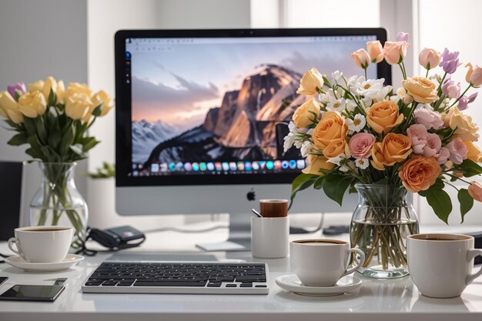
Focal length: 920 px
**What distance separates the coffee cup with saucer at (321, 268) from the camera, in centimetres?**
143 cm

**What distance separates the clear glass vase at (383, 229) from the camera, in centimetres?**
155 cm

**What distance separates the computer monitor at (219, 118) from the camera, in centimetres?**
193 cm

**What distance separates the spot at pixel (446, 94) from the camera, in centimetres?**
152 cm

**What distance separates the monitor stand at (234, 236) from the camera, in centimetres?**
200 cm

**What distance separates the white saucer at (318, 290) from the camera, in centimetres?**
141 cm

